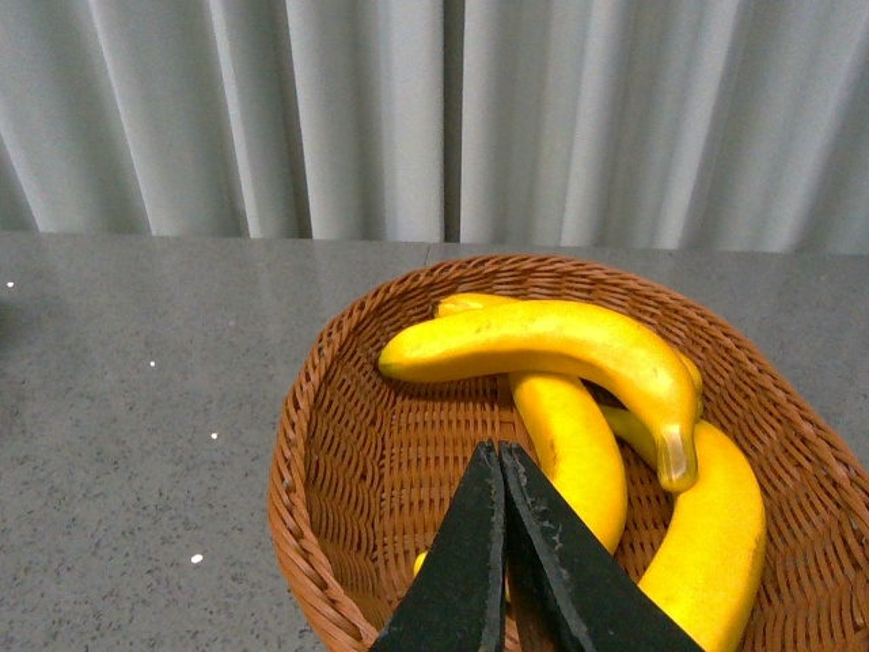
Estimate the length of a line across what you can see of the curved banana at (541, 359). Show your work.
Real span ≈ 15.2 cm
Edges: (438, 318), (694, 422)
Span in pixels = √((694 − 438)² + (422 − 318)²) = 276 px
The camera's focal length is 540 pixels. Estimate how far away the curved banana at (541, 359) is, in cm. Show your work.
Depth = focal length × real span ÷ span in pixels = 540 × 15.2 ÷ 276 = 29.7 cm
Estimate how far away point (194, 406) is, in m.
0.37
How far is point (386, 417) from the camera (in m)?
0.34
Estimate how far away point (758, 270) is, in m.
0.57
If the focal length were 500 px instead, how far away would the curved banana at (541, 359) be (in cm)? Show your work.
Depth = focal length × real span ÷ span in pixels = 500 × 15.2 ÷ 276 = 27.5 cm
